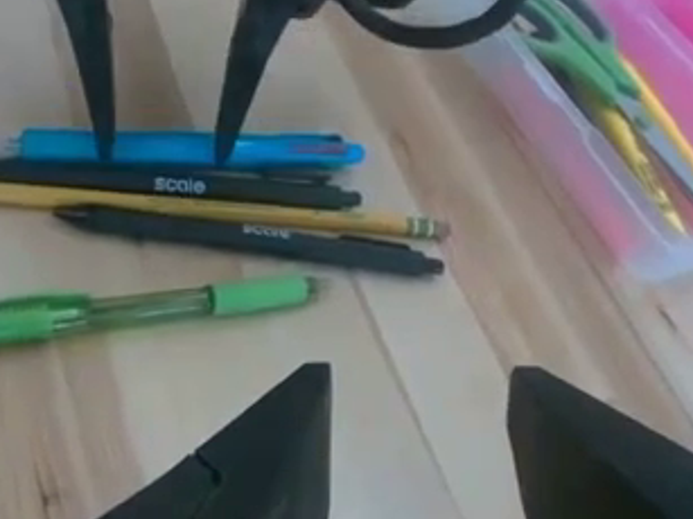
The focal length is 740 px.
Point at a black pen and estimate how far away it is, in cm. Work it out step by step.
Location: (344, 251)
Endpoints: (55, 212), (444, 264)
Apparent size = sqrt((444 - 55)^2 + (264 - 212)^2) = 392 px
True size ≈ 14.6 cm
Depth = focal length * true size / apparent size = 740 * 14.6 / 392 = 27.6 cm
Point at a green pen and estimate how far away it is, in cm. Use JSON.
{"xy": [28, 319], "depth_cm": 21.6}
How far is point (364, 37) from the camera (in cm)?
38.1
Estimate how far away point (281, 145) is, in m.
0.294
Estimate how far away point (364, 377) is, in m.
0.256
